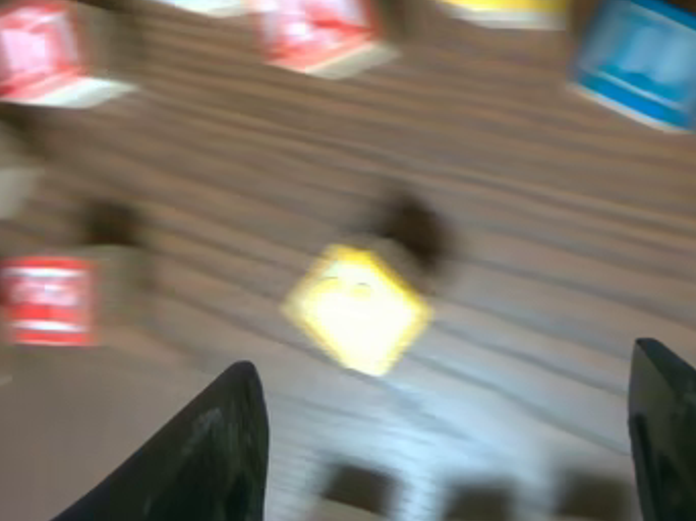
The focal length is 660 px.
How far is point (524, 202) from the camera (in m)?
0.221
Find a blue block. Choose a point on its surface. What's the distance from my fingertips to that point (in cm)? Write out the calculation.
Where the fingertips would meet: pixel (427, 410), depth ≈ 9.5 cm
Blue block: pixel (660, 58), depth ≈ 18.3 cm
Forward = object depth - fingertip depth = 18.3 - 9.5 = 8.8 cm
Right of the fingertips ≈ 6.4 cm
Down from the fingertips ≈ -6.5 cm
Distance = sqrt(forward^2 + right^2 + down^2) = sqrt(8.8^2 + 6.4^2 + (-6.5)^2) = 12.7 cm
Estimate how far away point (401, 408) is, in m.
0.232
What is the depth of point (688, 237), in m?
0.210
